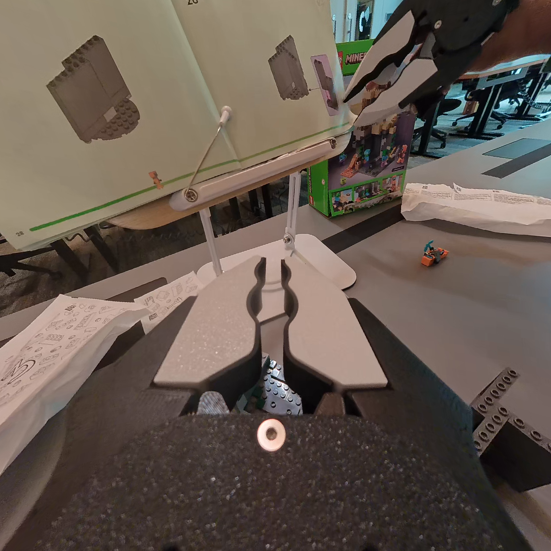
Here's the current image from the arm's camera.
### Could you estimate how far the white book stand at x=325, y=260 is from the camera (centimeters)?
38.2 centimeters

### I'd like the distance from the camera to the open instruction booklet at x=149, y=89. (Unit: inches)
7.1 inches

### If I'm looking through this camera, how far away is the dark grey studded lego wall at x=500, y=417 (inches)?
5.8 inches

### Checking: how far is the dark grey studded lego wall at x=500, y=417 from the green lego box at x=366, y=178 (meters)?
0.432 meters

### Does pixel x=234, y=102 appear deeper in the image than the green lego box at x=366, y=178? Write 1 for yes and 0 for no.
0

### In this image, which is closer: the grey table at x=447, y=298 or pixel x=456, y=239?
the grey table at x=447, y=298

